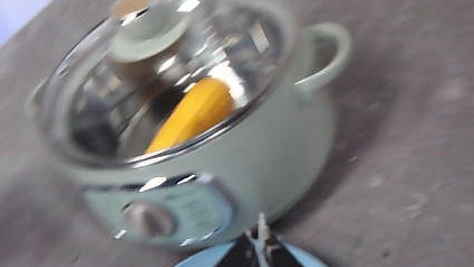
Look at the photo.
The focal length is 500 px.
How wide must the gripper open to fit around the knob at <146, 218> in centimeters? Answer in a sentence.
=> The real width of the knob at <146, 218> is roughly 4.1 centimetres.
Along the viewing direction, how far away is the yellow corn in centimeters? Answer in a sentence.
=> The z-distance from the camera to the yellow corn is 46.4 centimetres.
What is the direct line distance between the yellow corn at <206, 106> and the knob at <146, 218> in centimeters? Answer in a sentence.
=> From the yellow corn at <206, 106> to the knob at <146, 218> it is 12.9 centimetres.
